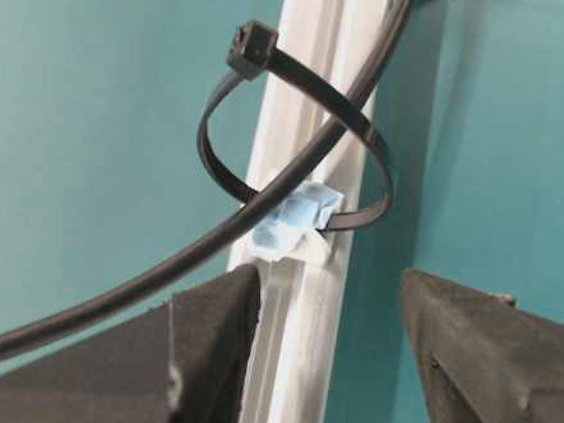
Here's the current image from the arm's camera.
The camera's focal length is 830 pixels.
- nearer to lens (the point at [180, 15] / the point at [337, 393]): The point at [337, 393]
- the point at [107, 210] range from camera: 23.9 cm
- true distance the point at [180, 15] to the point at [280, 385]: 13.0 cm
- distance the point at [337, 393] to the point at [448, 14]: 13.1 cm
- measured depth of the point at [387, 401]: 21.9 cm
